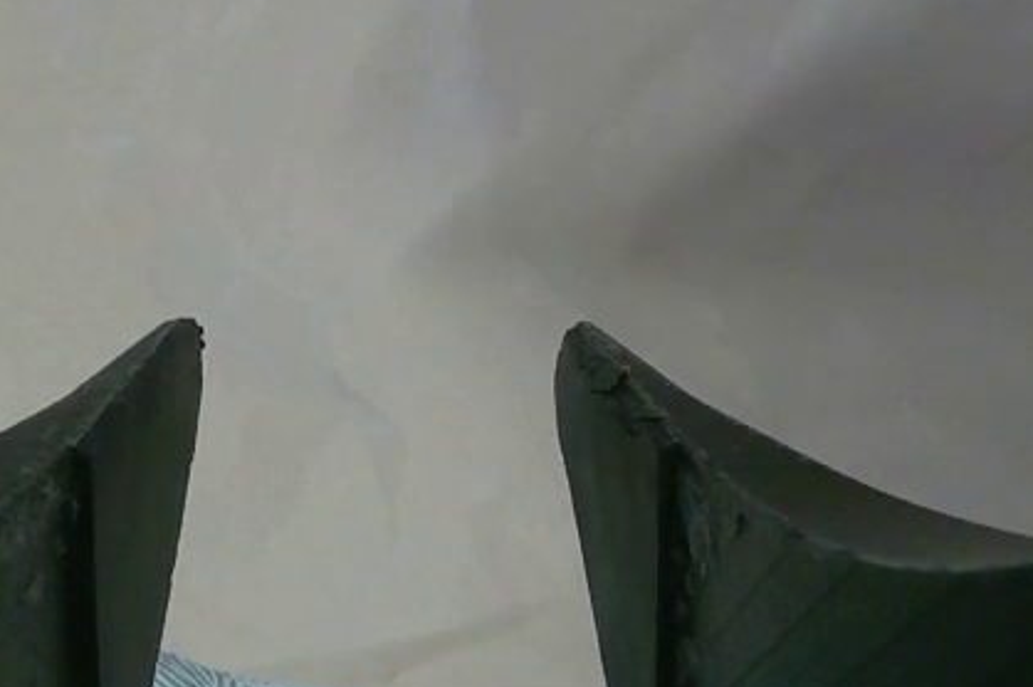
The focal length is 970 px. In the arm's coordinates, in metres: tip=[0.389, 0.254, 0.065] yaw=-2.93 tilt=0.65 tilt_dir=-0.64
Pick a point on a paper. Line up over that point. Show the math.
Paper: at (389, 6)
Going straight down, the gripper lands at: (484, 231)
Offset right in the image ~ -0.020 m
Offset up in the image ~ 0.042 m
Image right, in the arm's axes = (cos(yaw), sin(yaw)) = (cos(-2.93), sin(-2.93)) = (-0.978, -0.210)
Image up, in the arm's axes = (-sin(yaw), cos(yaw)) = (0.210, -0.978)
Move = offset right * image right + offset up * image up = -0.020 * (-0.978, -0.210) + 0.042 * (0.210, -0.978) = (0.028, -0.037) m
Target = tip + move = (0.389, 0.254) + (0.028, -0.037) = (0.417, 0.217) m
Length of the move = sqrt(0.028**2 + (-0.037)**2) = 0.046 m
Lined up before moving (within 0.02 m)? 0.046 >= 0.02, so no
